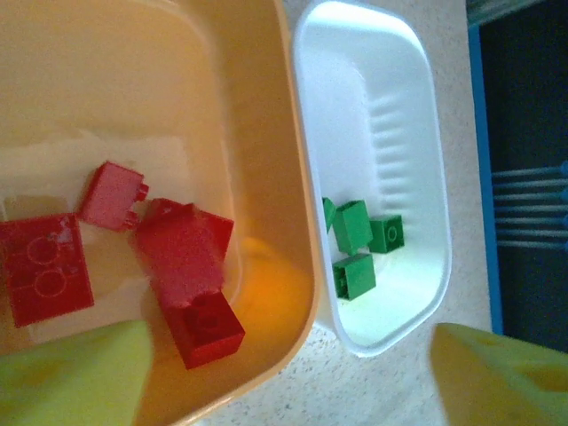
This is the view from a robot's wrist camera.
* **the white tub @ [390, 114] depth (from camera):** 33 cm
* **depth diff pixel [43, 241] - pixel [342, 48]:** -14 cm
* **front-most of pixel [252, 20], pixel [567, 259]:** Pixel [252, 20]
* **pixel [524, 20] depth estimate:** 48 cm
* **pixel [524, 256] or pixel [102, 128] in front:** Pixel [102, 128]
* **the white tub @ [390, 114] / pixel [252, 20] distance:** 17 cm
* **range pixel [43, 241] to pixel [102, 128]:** 7 cm
